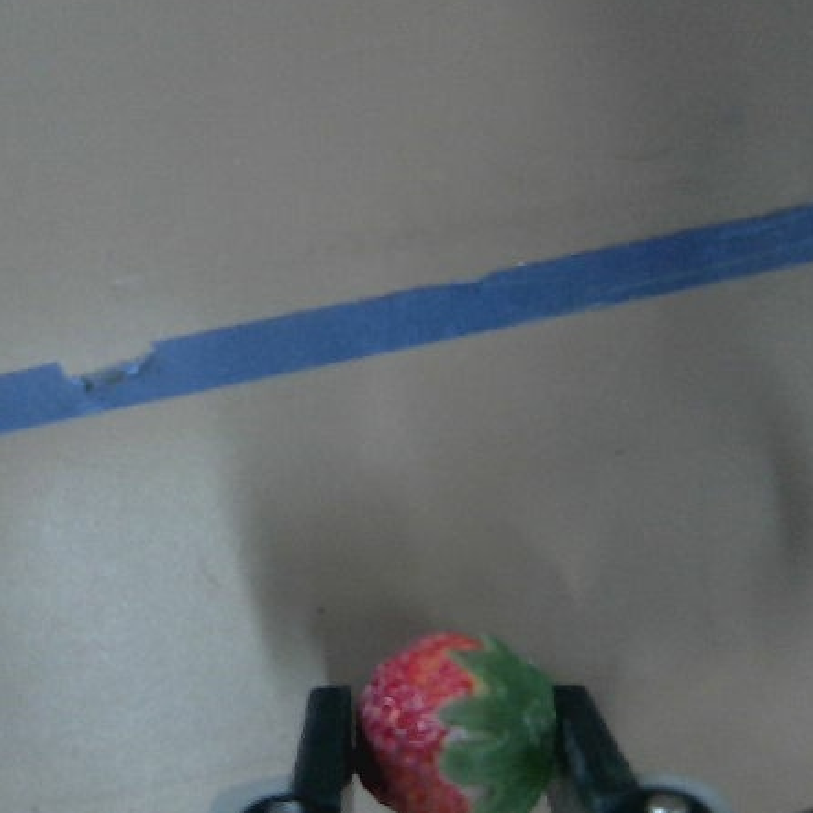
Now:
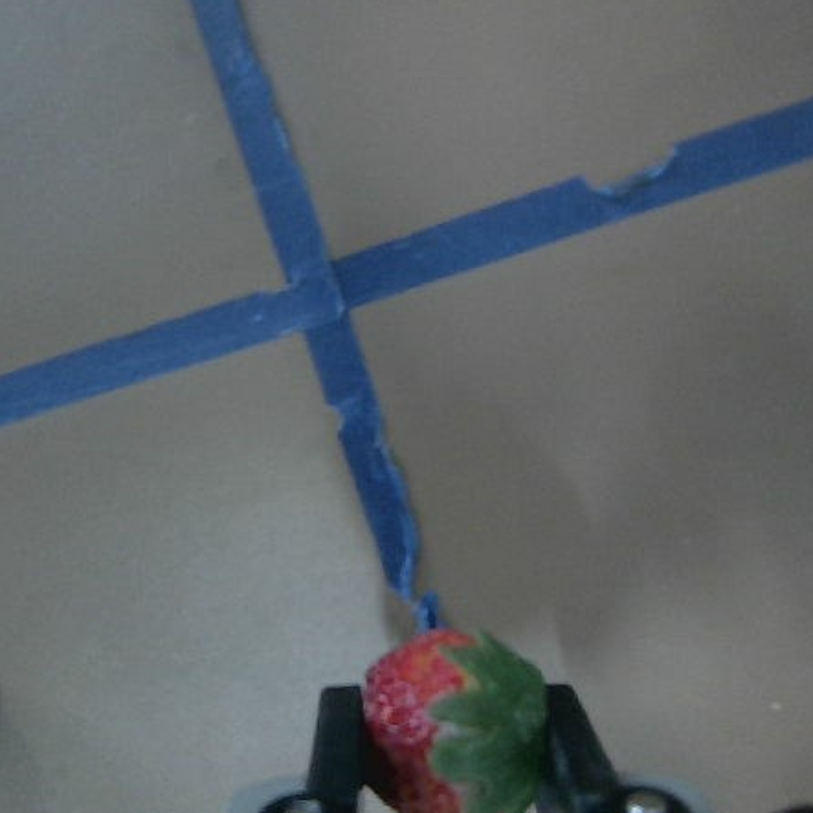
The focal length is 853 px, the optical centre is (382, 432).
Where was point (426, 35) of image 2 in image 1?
out of view
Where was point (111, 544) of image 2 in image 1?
out of view
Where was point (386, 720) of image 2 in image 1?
moved
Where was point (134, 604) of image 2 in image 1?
out of view
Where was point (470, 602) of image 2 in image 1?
out of view
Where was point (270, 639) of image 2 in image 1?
out of view
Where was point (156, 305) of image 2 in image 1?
out of view
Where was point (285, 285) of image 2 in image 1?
out of view
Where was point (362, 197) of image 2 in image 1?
out of view
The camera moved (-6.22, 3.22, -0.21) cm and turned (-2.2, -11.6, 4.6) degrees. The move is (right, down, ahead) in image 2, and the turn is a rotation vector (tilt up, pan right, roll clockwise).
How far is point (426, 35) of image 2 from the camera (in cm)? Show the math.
Same point in image 1: out of view, so can't triangulate
Depth by eye ~ 15.3 cm
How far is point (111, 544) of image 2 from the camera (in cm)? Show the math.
Same point in image 1: out of view, so can't triangulate
Depth by eye ~ 18.0 cm
